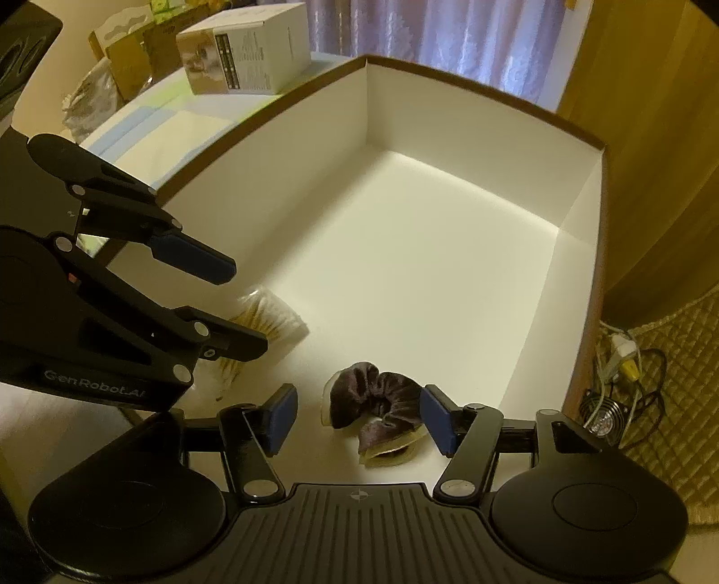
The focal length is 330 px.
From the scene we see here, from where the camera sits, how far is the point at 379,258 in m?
0.29

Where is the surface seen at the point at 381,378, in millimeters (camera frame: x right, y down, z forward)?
(14, 42, 205)

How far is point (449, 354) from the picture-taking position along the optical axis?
245mm

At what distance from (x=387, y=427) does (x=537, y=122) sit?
276mm

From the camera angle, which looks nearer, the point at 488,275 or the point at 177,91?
the point at 488,275

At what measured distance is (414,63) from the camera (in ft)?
0.82

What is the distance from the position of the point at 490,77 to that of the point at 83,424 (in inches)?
61.55

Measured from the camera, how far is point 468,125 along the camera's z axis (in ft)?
0.90

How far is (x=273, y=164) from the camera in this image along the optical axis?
25.0 centimetres

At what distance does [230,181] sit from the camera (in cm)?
21.9

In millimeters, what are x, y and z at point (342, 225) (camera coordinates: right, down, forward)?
(-15, -79, 303)

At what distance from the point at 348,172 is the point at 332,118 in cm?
6.7

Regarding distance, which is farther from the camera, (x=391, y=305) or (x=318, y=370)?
(x=391, y=305)

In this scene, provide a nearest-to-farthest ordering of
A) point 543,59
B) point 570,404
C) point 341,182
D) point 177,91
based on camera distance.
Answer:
point 570,404, point 341,182, point 177,91, point 543,59

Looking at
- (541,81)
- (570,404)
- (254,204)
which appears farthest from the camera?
(541,81)

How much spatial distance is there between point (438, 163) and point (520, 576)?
365 mm

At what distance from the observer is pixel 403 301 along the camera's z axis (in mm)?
267

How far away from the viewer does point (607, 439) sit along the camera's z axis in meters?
0.45

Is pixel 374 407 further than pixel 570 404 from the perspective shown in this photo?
Yes

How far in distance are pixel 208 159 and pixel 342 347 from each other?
0.17m

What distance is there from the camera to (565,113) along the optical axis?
1.311 ft

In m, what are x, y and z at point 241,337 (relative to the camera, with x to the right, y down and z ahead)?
(-0.052, 0.012, 0.145)
